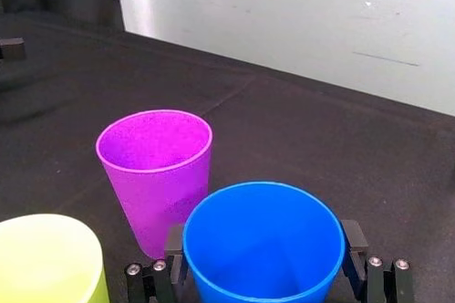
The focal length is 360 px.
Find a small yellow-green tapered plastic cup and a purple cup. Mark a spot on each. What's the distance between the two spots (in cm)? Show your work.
Small yellow-green tapered plastic cup: at (27, 300), depth ≈ 15.7 cm
Purple cup: at (152, 151), depth ≈ 23.4 cm
Gap in the image plane ≈ 7.7 cm
Depth gap = 23.4 - 15.7 = 7.7 cm
Total distance = √(gap in the image plane² + depth gap²) = √(7.7² + 7.7²) = 10.9 cm
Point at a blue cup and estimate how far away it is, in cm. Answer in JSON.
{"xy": [264, 243], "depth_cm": 18.9}
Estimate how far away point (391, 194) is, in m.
0.284
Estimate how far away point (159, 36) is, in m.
0.979
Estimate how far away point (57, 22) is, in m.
0.674
